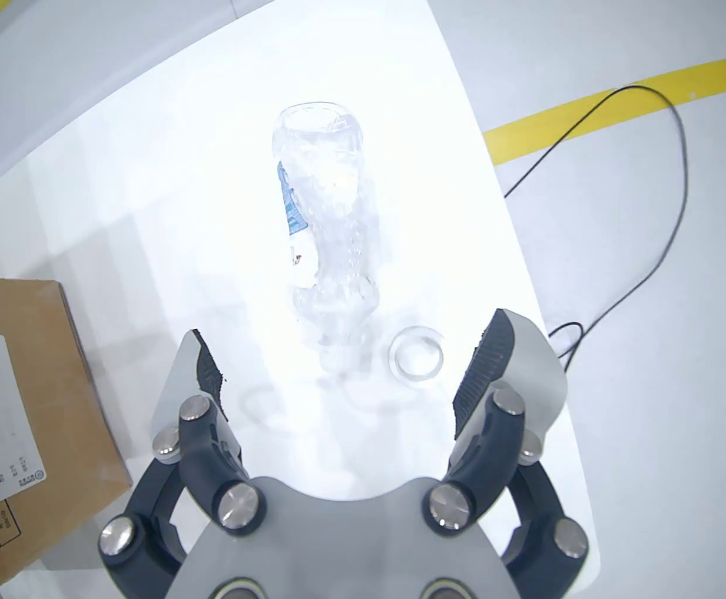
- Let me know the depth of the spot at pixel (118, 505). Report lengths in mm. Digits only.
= 279
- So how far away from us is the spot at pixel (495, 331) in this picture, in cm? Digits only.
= 9.7
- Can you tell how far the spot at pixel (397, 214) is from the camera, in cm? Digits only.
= 23.2
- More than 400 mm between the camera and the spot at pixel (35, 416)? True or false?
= false
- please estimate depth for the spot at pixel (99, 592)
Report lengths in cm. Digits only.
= 29.1
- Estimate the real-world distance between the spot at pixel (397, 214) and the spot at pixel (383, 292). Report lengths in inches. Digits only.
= 2.6
